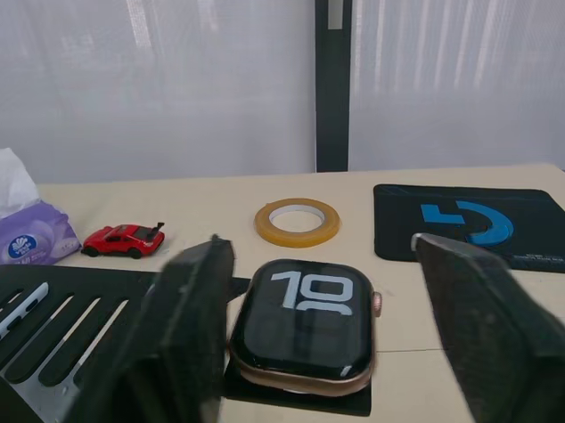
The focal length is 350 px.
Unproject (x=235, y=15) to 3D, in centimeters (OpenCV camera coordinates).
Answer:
(-9.0, -37.8, 67.3)

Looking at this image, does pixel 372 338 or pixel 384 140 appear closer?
pixel 372 338

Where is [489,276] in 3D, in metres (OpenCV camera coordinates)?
(0.042, 0.013, 0.070)

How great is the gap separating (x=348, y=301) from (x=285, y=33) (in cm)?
70.2

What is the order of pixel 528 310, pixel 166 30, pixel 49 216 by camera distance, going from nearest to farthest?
pixel 528 310, pixel 49 216, pixel 166 30

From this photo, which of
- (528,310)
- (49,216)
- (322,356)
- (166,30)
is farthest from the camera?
(166,30)

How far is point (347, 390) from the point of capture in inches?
3.18

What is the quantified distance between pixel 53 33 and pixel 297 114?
504 mm

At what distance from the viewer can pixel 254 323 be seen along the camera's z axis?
0.305 ft

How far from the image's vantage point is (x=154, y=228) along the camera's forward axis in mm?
427

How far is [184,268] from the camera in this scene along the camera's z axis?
7.4 centimetres

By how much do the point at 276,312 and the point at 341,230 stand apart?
371 millimetres

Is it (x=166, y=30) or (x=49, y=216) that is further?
(x=166, y=30)

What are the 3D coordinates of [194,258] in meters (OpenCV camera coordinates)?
(-0.019, 0.010, 0.078)

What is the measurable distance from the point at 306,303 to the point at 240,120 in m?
0.710

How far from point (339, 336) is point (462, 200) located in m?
0.483

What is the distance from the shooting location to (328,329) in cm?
9.1

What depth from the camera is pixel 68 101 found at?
735 millimetres

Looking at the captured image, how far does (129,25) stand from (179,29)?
9.5 centimetres

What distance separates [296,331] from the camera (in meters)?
0.091

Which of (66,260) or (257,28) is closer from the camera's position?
(66,260)

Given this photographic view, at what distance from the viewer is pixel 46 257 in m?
0.393

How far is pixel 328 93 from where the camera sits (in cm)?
72.7
